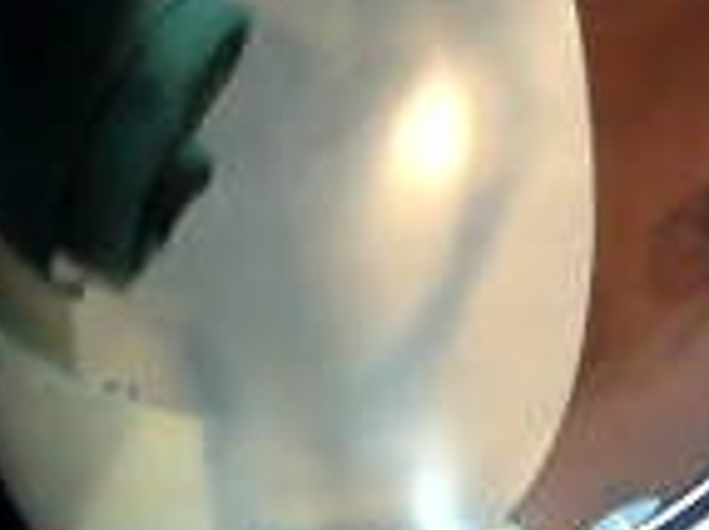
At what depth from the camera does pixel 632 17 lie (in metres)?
0.62

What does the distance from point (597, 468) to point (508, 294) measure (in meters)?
2.06

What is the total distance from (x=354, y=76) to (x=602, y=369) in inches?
58.53

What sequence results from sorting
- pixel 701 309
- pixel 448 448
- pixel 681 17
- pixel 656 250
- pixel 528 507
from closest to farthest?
1. pixel 448 448
2. pixel 681 17
3. pixel 656 250
4. pixel 701 309
5. pixel 528 507

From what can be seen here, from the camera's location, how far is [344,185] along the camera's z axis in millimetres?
144

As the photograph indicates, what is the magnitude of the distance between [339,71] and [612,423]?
6.091 feet

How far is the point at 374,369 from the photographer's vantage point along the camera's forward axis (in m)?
0.18

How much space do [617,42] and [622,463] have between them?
2075 mm

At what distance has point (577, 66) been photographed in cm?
11.0

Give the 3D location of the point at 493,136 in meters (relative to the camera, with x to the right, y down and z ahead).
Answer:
(0.048, -0.047, 0.128)

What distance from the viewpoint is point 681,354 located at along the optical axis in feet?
3.94

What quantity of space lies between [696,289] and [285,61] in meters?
1.57

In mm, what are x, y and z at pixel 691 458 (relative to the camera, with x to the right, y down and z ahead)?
(1916, 1501, 1728)

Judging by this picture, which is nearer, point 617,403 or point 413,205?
point 413,205

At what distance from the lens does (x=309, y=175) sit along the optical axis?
0.14m

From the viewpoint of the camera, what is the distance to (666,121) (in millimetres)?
732

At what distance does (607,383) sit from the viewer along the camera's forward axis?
126.3 centimetres

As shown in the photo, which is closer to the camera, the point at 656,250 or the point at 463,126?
the point at 463,126

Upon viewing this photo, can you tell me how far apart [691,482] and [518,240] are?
338.2 cm

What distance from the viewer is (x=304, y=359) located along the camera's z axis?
18.4 cm

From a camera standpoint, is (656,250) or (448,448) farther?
(656,250)

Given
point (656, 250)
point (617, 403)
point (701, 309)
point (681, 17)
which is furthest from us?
point (617, 403)

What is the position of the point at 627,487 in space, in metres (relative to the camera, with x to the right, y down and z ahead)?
(1.367, 1.492, 1.771)
